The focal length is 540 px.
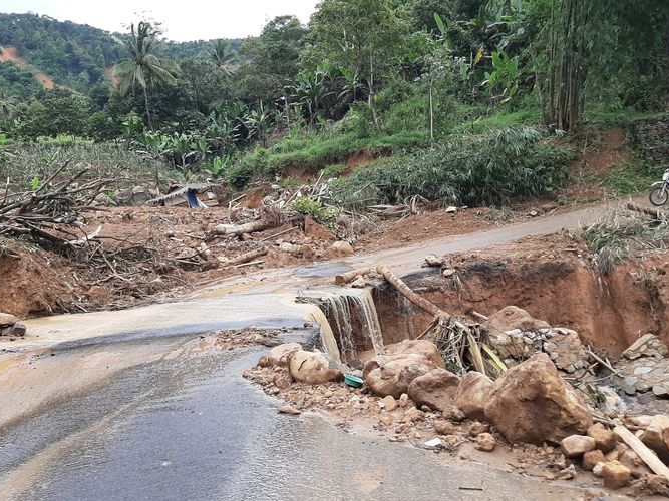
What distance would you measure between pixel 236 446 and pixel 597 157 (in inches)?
673

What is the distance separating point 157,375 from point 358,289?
439 cm

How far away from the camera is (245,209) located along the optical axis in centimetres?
1839

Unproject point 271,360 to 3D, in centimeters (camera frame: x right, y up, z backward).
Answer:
(-67, -116, -566)

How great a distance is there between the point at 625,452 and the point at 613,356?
642 centimetres

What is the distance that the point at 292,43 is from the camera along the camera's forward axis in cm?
3968

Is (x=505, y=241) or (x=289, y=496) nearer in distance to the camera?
(x=289, y=496)

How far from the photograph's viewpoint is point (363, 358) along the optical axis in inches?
346

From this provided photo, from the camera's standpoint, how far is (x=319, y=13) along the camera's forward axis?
20.1 metres

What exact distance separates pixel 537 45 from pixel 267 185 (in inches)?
496

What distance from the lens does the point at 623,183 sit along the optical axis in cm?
1641

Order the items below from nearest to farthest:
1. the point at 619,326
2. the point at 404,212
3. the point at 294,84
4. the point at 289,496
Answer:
the point at 289,496 → the point at 619,326 → the point at 404,212 → the point at 294,84

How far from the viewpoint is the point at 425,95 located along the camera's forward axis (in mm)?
23476

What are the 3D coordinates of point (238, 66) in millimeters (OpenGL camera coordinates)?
(-8158, 15570, -45388)

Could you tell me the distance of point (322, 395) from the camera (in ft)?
15.9

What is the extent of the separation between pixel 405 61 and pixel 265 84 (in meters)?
15.0

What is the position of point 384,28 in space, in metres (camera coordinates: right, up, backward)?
(1.89, 8.41, -20.47)

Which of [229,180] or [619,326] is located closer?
[619,326]

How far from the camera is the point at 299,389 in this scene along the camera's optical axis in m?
5.02

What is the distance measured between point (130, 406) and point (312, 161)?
20827 mm

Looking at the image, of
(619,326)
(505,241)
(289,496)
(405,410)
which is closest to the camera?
(289,496)

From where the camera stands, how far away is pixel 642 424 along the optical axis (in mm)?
3723

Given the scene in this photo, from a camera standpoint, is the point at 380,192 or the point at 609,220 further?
the point at 380,192
